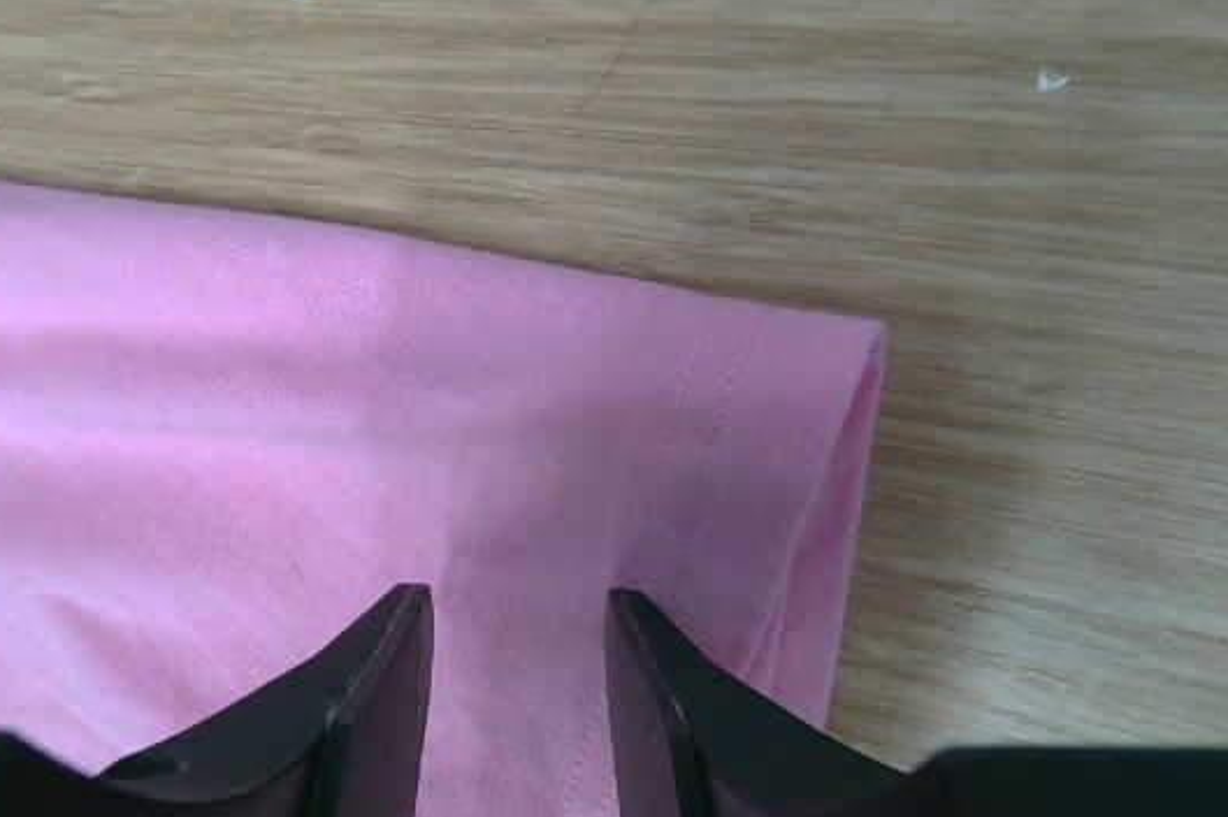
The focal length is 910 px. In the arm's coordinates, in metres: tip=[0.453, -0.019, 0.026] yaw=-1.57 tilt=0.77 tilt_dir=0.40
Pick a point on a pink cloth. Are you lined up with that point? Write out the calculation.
Pink cloth: pixel (117, 449)
Going straight down, the gripper lands at: (532, 596)
Gap right in the image ≈ -0.088 m
Gap up in the image ≈ 0.022 m
Image right, in the arm's axes = (cos(yaw), sin(yaw)) = (cos(-1.57), sin(-1.57)) = (0.001, -1.000)
Image up, in the arm's axes = (-sin(yaw), cos(yaw)) = (1.000, 0.001)
Move = gap right * image right + gap up * image up = -0.088 * (0.001, -1.000) + 0.022 * (1.000, 0.001) = (0.022, 0.088) m
New position = tip + move = (0.453, -0.019) + (0.022, 0.088) = (0.475, 0.069) m
Distance to move = sqrt(0.022^2 + 0.088^2) = 0.091 m
Lined up (within 0.02 m)? 0.091 >= 0.02, so no
